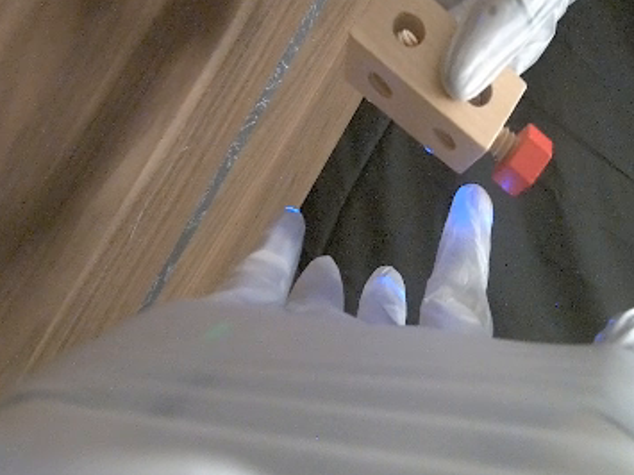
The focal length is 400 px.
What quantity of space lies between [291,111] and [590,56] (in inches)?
19.49

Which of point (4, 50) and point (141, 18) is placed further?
point (141, 18)

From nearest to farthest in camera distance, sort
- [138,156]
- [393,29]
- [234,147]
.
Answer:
[393,29], [138,156], [234,147]

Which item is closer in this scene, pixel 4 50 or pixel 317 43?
pixel 4 50

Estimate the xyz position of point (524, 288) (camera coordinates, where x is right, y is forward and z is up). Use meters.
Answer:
(0.320, 0.559, -0.072)

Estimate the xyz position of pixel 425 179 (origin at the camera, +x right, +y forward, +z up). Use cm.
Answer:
(16.9, 59.7, 8.3)

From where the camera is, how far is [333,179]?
62.3 cm

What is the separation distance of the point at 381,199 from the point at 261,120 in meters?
0.270

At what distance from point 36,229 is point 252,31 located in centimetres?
17.6

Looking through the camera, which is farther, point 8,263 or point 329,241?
point 329,241

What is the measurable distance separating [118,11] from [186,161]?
11.5 centimetres

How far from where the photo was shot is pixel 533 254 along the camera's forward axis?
1.836 feet

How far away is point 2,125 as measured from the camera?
202 mm

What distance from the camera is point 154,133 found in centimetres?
27.9

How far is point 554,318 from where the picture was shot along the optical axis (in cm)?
54.6

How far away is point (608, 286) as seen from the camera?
1.744 feet

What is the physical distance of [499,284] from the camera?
56.7 cm

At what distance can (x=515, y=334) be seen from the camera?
55.7 centimetres

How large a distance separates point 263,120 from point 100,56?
0.574 ft

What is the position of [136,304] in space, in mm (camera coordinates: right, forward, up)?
(-140, 364, -52)

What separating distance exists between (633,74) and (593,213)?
0.718 feet

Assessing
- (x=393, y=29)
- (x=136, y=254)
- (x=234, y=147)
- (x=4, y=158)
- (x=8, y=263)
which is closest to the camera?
(x=393, y=29)

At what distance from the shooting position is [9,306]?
25.5 centimetres
